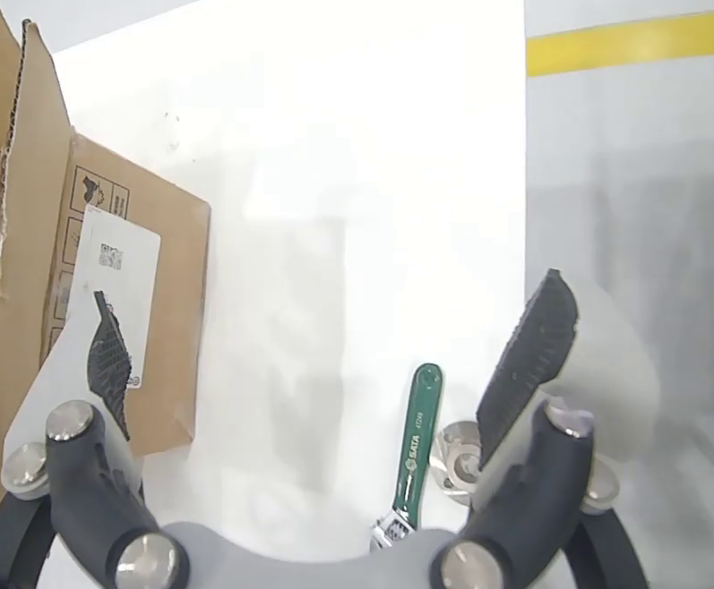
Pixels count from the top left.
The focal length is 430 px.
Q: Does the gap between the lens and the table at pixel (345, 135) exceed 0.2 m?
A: Yep.
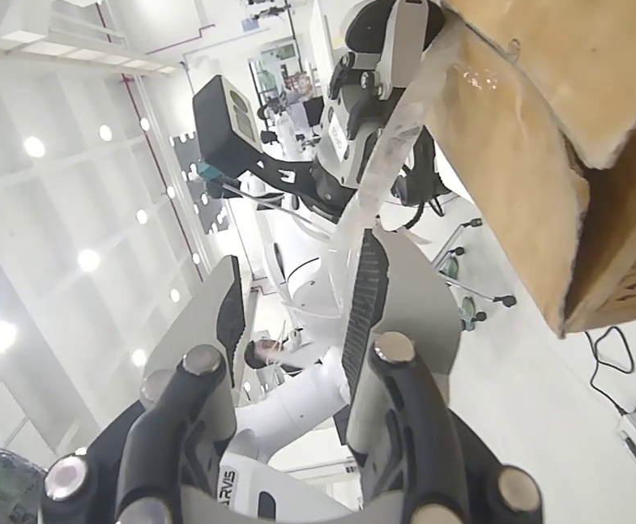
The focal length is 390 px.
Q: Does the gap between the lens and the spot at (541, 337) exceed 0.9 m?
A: Yep.
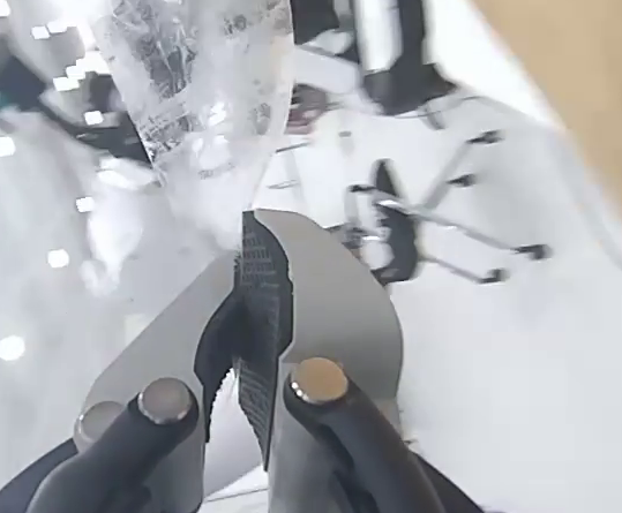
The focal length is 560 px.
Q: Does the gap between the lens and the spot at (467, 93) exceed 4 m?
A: Nope.
